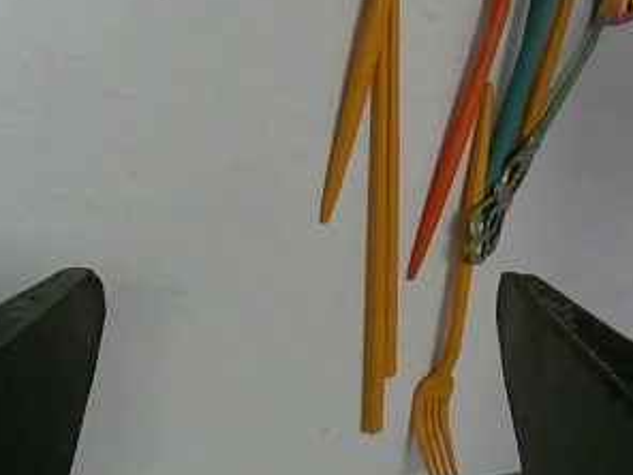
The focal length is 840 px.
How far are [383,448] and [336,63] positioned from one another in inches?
6.81

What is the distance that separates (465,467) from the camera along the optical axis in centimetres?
42.0

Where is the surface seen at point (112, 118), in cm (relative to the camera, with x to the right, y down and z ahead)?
(-6.2, -3.6, 25.5)

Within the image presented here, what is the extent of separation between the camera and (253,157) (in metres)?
0.291

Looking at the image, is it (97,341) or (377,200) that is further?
(377,200)

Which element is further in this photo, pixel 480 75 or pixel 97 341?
pixel 480 75

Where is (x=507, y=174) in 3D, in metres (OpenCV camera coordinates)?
(0.085, -0.028, 0.371)

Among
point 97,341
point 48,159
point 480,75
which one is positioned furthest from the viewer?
point 480,75

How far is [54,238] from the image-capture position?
9.96 inches

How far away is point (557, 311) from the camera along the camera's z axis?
0.120 metres

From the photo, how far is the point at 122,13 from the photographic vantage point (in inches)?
9.77

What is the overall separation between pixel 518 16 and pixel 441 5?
0.049m

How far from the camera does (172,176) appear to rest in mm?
273

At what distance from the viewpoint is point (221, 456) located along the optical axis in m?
0.317

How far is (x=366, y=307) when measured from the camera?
345mm

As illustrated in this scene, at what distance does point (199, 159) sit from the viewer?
0.912ft

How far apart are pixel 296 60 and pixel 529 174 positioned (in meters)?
0.152

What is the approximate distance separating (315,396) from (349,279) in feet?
0.162

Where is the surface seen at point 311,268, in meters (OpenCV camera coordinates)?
(-0.002, 0.011, 0.322)

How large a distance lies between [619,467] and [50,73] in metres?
0.198

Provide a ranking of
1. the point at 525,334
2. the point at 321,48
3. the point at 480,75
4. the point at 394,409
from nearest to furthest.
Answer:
the point at 525,334
the point at 321,48
the point at 480,75
the point at 394,409

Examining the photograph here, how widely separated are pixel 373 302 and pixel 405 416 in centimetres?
6.7

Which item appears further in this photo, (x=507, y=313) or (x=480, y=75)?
(x=480, y=75)
